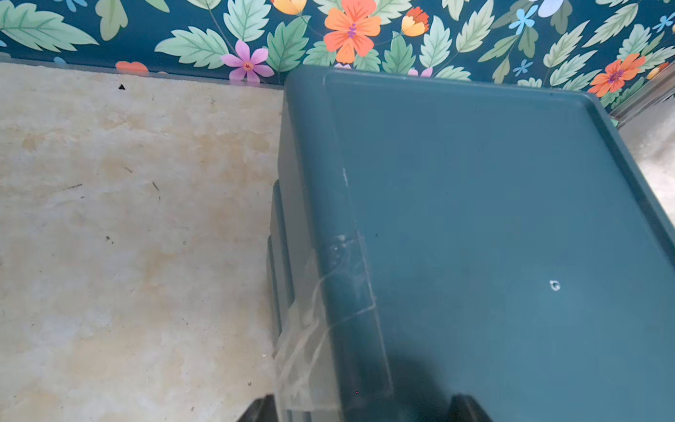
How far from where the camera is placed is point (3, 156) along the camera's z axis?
0.325 metres

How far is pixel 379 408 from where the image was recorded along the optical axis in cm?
8.1

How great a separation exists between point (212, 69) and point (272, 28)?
9.4 cm

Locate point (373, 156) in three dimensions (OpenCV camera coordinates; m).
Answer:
(0.015, -0.020, 0.128)

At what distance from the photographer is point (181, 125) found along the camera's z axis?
0.379 metres

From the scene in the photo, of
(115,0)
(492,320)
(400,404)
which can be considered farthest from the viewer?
(115,0)

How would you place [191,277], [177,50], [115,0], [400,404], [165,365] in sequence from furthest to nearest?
1. [177,50]
2. [115,0]
3. [191,277]
4. [165,365]
5. [400,404]

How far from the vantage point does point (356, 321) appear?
9.3cm

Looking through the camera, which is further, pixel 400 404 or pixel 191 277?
pixel 191 277

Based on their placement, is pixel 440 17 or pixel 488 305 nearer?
pixel 488 305

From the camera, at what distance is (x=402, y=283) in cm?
10.5

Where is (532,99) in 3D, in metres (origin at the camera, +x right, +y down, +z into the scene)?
(0.107, -0.057, 0.171)

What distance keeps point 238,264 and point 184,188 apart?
0.095 metres

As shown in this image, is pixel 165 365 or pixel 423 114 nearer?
pixel 423 114

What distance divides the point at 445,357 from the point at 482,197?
65 mm

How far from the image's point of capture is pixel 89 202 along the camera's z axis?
0.320 meters

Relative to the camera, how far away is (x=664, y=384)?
112 mm

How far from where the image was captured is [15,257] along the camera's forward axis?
0.288 m

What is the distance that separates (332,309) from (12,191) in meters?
0.356

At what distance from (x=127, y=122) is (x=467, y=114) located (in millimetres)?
355

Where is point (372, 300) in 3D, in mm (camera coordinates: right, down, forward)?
(11, 26, 97)

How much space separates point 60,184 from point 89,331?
0.134 meters

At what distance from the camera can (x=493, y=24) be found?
1.428 feet
